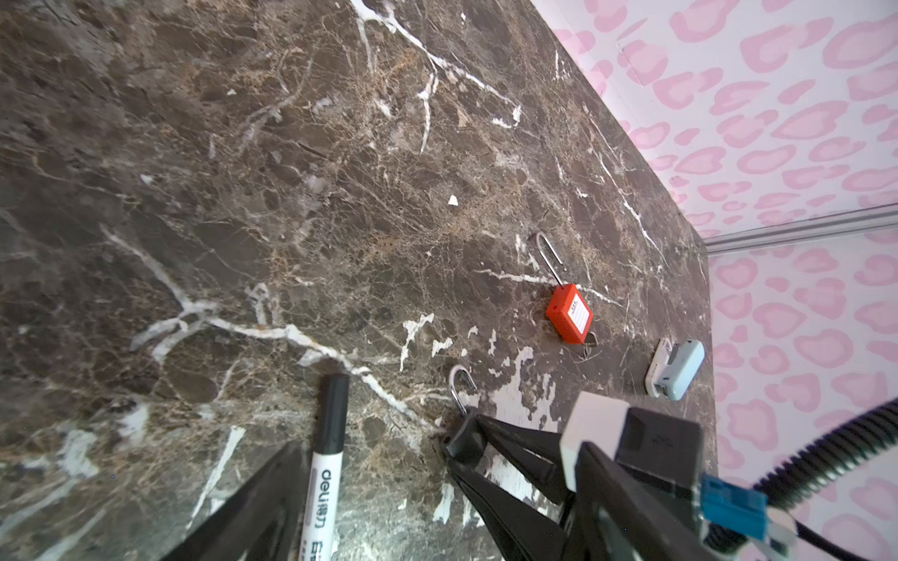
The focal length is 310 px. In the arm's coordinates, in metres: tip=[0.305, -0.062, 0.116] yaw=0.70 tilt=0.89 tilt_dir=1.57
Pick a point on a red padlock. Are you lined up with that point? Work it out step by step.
Red padlock: pixel (568, 312)
Spot straight below the gripper: (319, 406)
Error right in the picture ≈ 0.236 m
Error up in the picture ≈ 0.056 m
Picture right, in the arm's axes = (cos(yaw), sin(yaw)) = (cos(0.70), sin(0.70)) = (0.765, 0.644)
Picture up, in the arm's axes = (-sin(yaw), cos(yaw)) = (-0.644, 0.765)
Move = error right * picture right + error up * picture up = 0.236 * (0.765, 0.644) + 0.056 * (-0.644, 0.765) = (0.144, 0.195) m
Goal = tip + move = (0.305, -0.062) + (0.144, 0.195) = (0.449, 0.133) m
Length of the move = sqrt(0.144^2 + 0.195^2) = 0.242 m
Lined up (within 0.02 m)? 0.242 >= 0.02, so no
